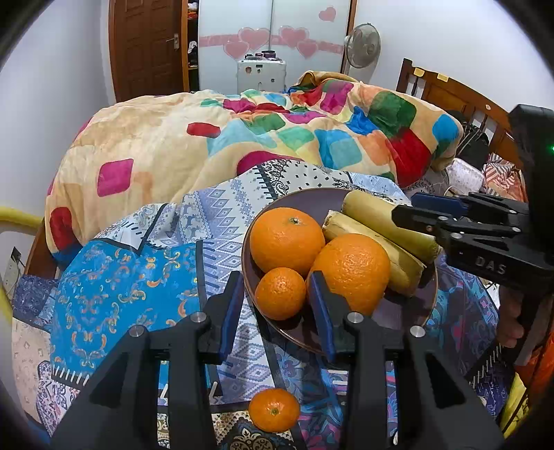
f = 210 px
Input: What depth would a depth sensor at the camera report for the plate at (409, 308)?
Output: 15 centimetres or so.
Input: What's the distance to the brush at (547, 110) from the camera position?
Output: I can't find the brush in this picture.
